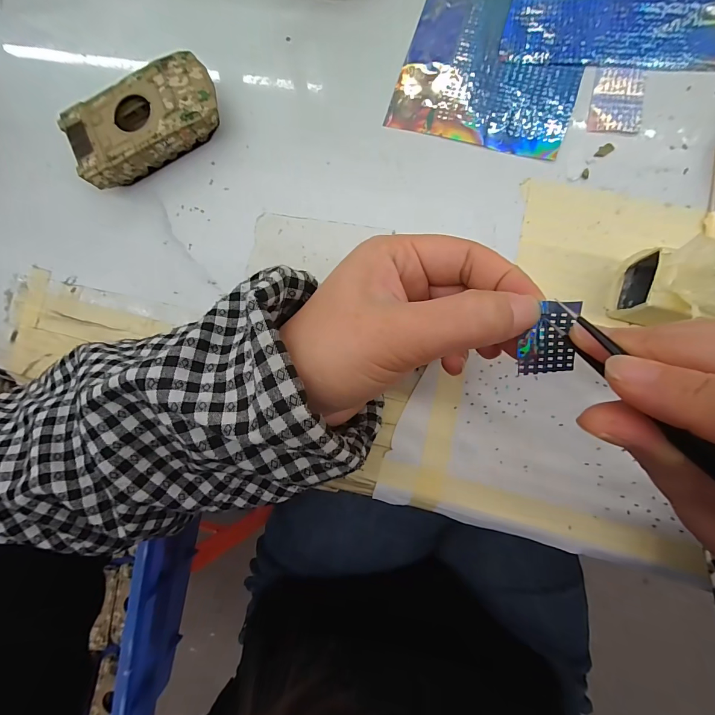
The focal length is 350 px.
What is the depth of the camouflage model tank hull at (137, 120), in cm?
22.6
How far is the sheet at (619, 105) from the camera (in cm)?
20.1
